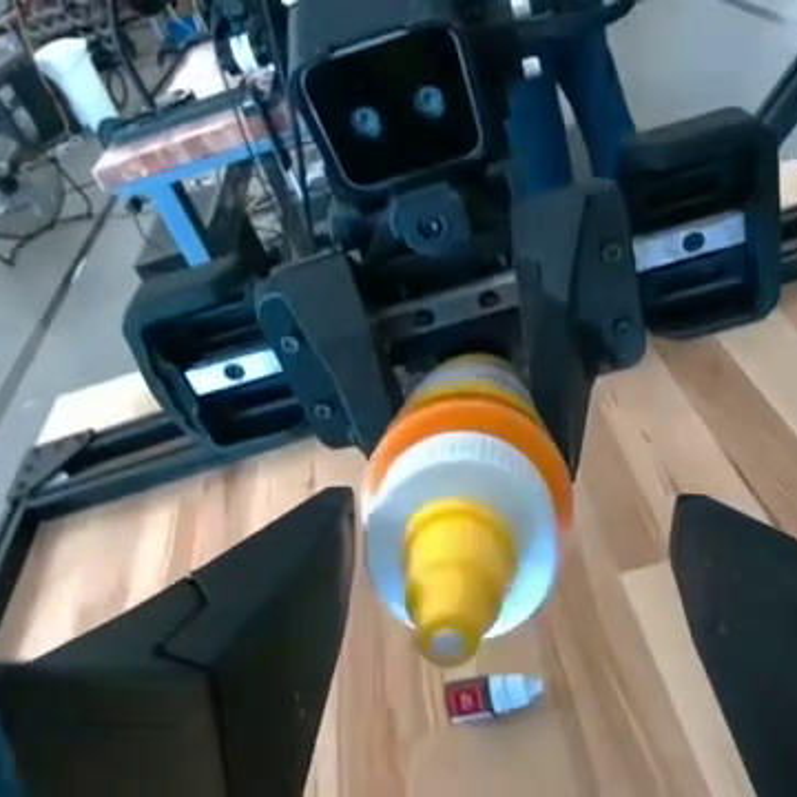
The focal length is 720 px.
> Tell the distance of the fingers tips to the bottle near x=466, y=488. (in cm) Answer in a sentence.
Measured at the fingertips, my distance to the bottle near x=466, y=488 is 1.5 cm.
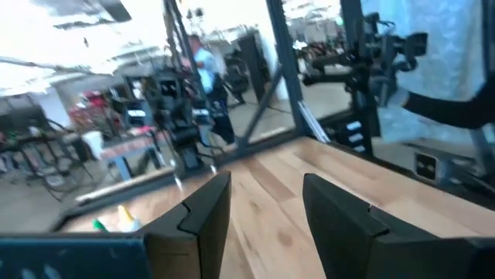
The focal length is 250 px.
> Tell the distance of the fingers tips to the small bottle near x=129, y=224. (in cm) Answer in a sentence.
Measured at the fingertips, my distance to the small bottle near x=129, y=224 is 32.6 cm.
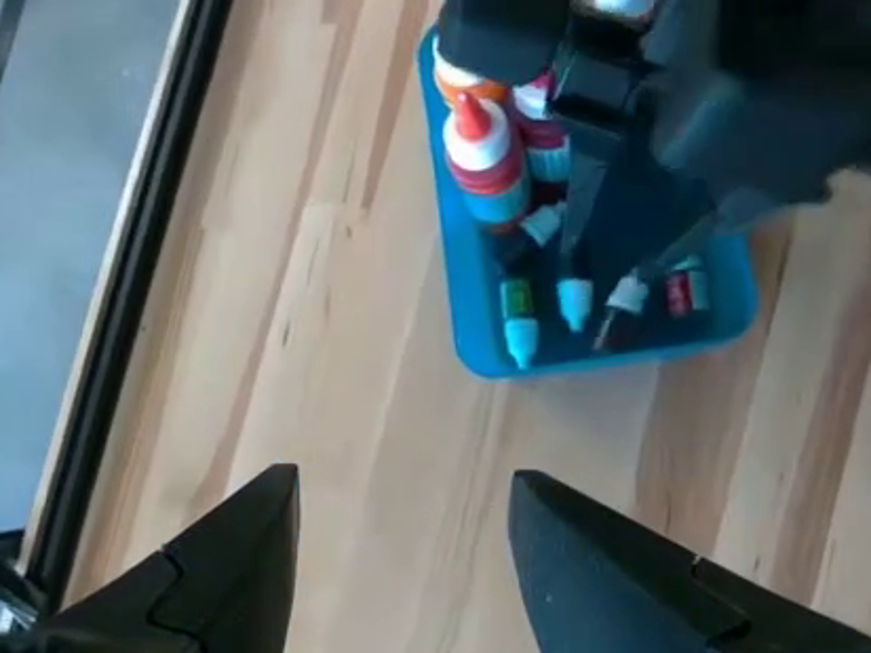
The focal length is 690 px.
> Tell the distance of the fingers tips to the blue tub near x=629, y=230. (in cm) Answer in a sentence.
Measured at the fingertips, my distance to the blue tub near x=629, y=230 is 29.8 cm.
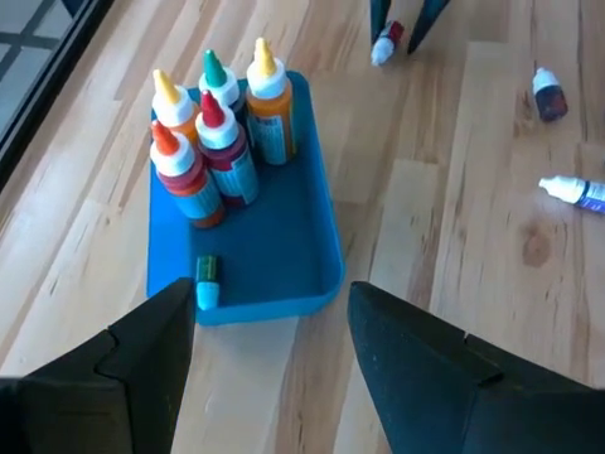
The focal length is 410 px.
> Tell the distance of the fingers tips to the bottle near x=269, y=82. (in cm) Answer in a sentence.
Measured at the fingertips, my distance to the bottle near x=269, y=82 is 21.0 cm.
